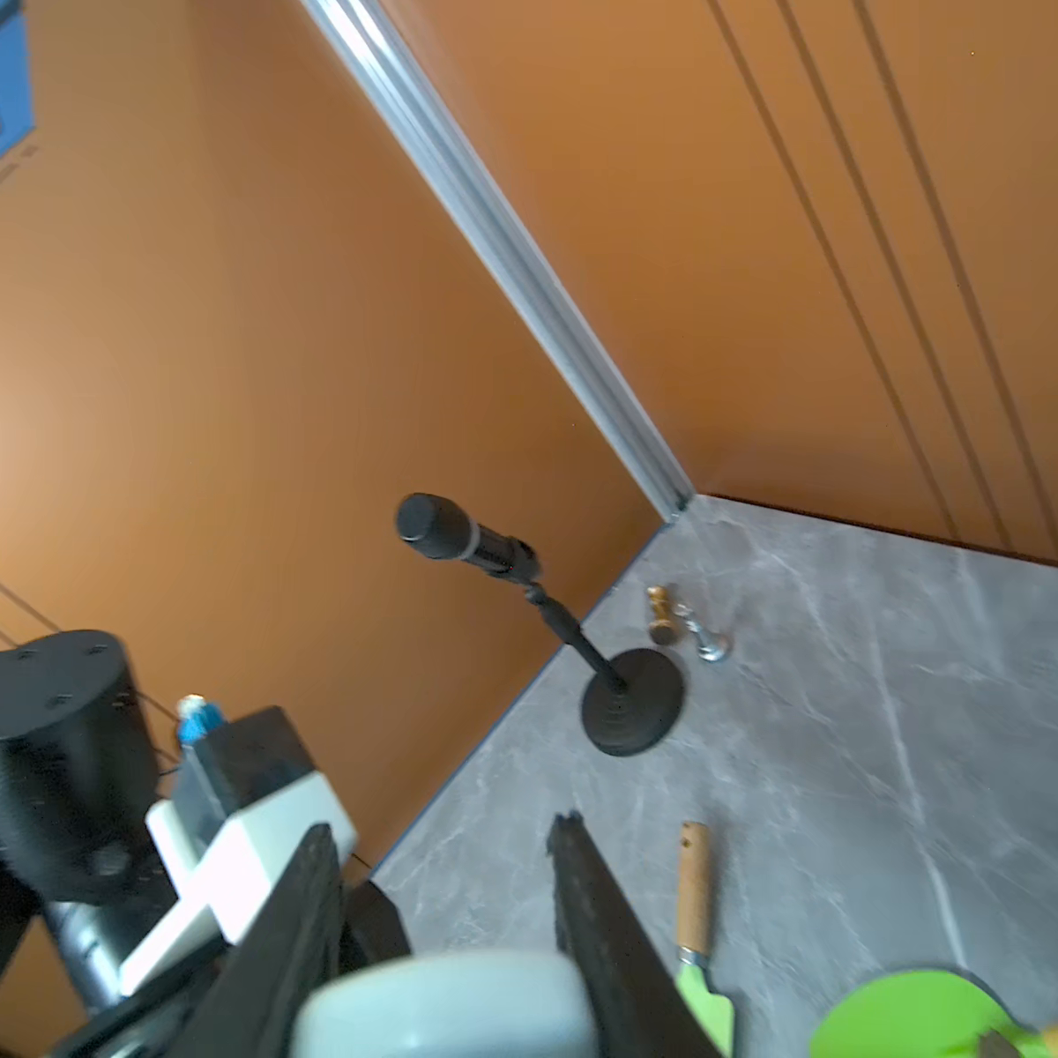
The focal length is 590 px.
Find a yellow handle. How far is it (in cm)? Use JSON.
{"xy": [693, 835], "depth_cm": 45.5}
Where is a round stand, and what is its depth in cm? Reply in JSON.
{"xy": [629, 721], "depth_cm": 59.2}
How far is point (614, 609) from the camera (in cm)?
74.4
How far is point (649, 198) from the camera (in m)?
0.509
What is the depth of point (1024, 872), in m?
0.348
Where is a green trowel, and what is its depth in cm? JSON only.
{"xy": [693, 897], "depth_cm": 43.4}
